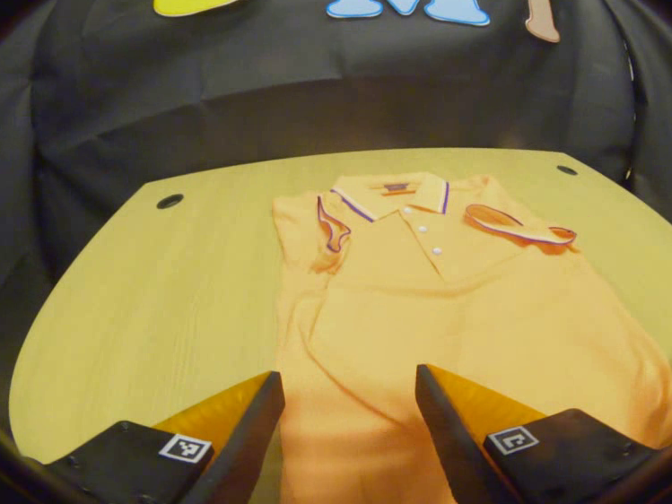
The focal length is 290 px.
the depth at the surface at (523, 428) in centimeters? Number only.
6
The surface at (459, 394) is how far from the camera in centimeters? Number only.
10
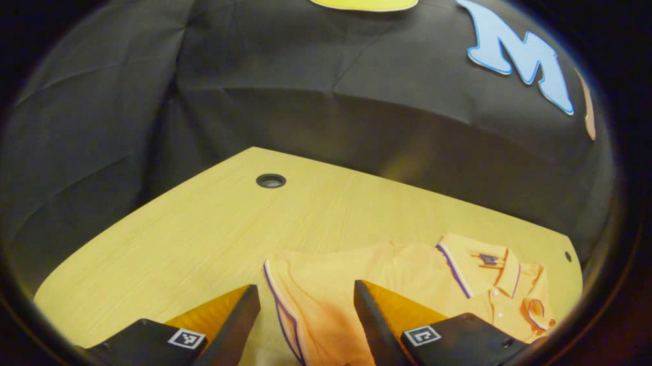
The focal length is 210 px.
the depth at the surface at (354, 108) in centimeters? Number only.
41
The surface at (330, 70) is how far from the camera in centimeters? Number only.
39
